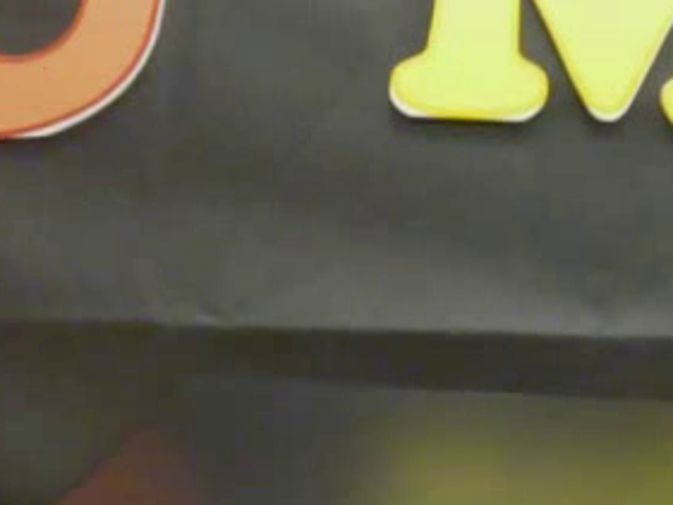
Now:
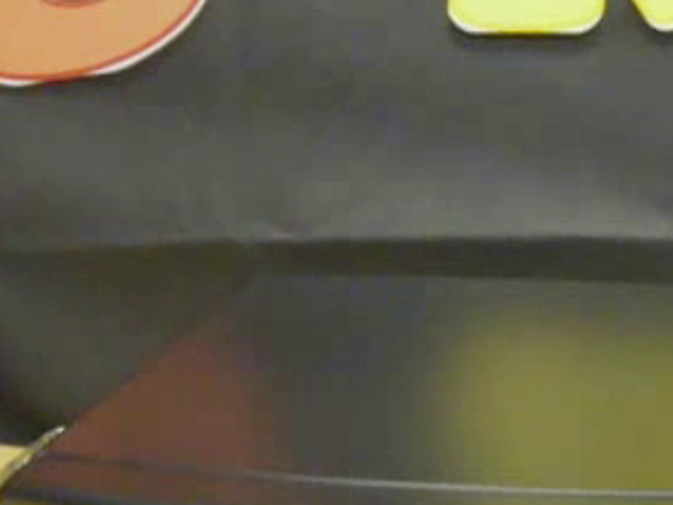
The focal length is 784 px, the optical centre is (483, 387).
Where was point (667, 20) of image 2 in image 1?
[609, 109]
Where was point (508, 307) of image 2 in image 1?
[440, 419]
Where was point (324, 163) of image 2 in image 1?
[253, 244]
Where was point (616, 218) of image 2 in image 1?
[544, 311]
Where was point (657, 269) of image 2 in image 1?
[582, 362]
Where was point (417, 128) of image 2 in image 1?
[349, 211]
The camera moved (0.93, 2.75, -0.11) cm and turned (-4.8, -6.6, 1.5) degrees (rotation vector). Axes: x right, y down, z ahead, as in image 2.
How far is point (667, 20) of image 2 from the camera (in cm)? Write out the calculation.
Match in image 1: (609, 109)
Lens distortion: too large to triangulate
Depth ≈ 50.7 cm
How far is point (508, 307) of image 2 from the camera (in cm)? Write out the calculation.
Match in image 1: (440, 419)
Lens distortion: too large to triangulate
Depth ≈ 33.7 cm
